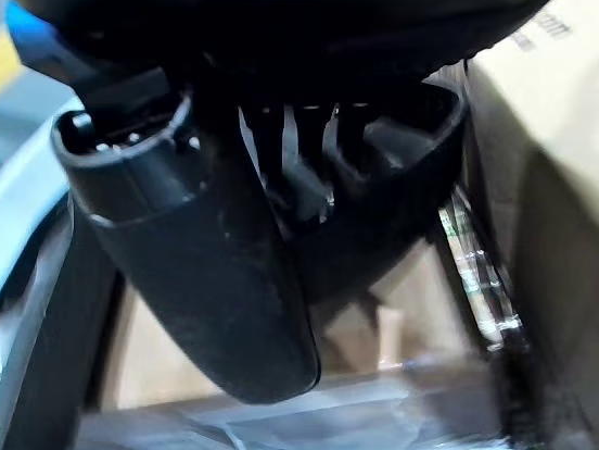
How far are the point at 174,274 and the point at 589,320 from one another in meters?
0.113

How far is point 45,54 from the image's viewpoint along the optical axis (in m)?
0.054

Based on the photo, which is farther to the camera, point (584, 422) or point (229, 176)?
point (584, 422)

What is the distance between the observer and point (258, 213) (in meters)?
0.075

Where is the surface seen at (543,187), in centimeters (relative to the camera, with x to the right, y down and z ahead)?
(6.7, -1.0, 9.4)

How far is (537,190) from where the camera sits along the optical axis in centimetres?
9.7

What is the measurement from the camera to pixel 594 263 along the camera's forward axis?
0.085m

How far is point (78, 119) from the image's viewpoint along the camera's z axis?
0.062 meters

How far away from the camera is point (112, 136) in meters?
0.061

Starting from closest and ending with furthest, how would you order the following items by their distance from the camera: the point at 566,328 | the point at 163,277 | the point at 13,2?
1. the point at 13,2
2. the point at 163,277
3. the point at 566,328

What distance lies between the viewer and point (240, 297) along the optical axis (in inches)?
2.98

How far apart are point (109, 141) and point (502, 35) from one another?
0.074 m

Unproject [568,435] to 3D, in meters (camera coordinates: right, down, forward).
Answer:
(0.103, 0.081, 0.129)

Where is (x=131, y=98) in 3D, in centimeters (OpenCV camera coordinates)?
(-3.0, -2.3, 5.8)

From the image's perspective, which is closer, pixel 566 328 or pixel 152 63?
pixel 152 63

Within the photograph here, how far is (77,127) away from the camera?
0.062 meters

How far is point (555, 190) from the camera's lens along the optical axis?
0.295ft

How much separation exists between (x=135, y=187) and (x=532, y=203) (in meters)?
0.109

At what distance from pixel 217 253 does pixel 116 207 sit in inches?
0.85

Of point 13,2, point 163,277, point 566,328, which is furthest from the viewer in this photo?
point 566,328
